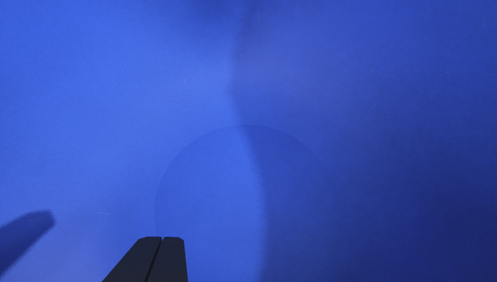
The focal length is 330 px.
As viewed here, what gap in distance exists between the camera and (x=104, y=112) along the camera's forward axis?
111mm

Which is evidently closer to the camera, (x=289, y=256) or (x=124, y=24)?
(x=124, y=24)

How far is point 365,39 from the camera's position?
96 mm

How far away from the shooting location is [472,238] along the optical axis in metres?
0.100

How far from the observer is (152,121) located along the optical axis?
11.9 cm

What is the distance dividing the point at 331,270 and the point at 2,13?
0.412 feet

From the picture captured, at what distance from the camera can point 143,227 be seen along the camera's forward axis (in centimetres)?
12.5

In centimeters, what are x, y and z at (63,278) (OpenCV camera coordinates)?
(-6.3, 4.6, 11.3)

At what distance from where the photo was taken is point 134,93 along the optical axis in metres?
0.112

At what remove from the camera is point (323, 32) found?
0.326 feet

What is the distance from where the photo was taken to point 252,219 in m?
0.124

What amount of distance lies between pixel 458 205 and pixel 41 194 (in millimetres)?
131

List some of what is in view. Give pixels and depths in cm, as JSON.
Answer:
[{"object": "bowl", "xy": [250, 138], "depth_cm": 12.1}]

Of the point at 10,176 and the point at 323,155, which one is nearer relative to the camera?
the point at 10,176

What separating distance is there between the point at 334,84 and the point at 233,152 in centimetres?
4.3

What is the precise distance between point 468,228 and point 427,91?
0.043 metres

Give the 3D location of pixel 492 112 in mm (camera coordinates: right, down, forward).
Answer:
(63, -7, 86)
